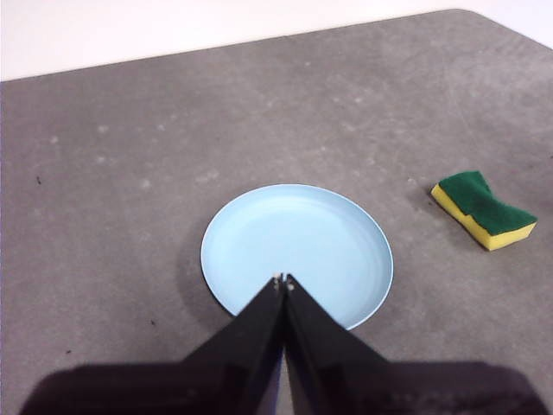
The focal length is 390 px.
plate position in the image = [298, 249]
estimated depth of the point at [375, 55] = 82 cm
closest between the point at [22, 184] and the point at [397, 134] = The point at [22, 184]
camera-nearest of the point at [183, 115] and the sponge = The sponge
